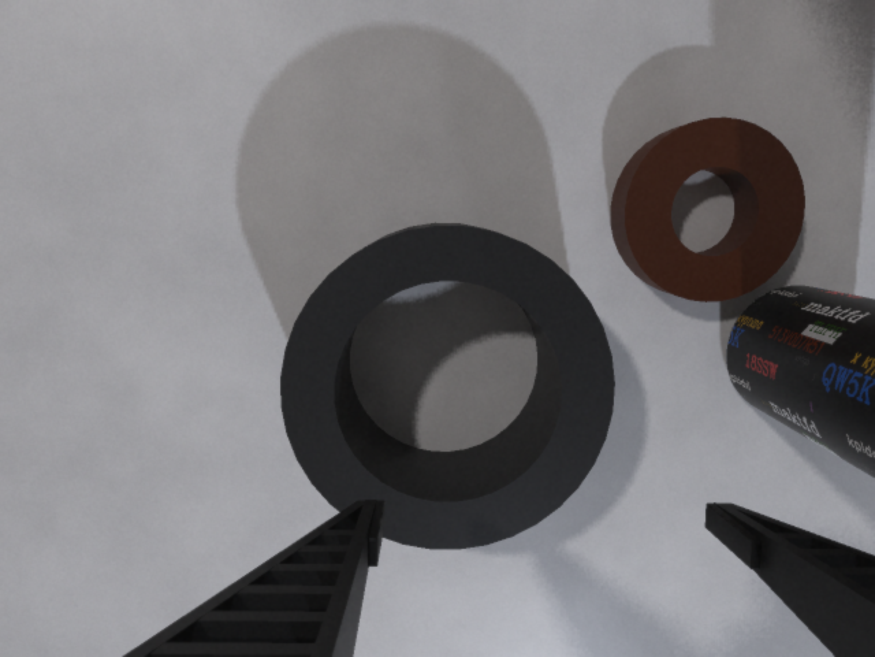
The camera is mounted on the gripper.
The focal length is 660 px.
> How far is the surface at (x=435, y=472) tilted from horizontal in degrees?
Approx. 90 deg
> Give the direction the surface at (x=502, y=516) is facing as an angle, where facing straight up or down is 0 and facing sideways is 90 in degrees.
Approx. 0 deg
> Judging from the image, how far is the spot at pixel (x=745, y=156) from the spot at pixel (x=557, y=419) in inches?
Approx. 4.6 inches
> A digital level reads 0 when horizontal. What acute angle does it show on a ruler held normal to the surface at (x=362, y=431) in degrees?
Approx. 0 deg
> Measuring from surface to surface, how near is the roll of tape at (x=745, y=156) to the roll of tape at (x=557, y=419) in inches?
Approx. 1.0 inches
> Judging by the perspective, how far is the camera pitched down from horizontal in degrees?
Approx. 80 deg
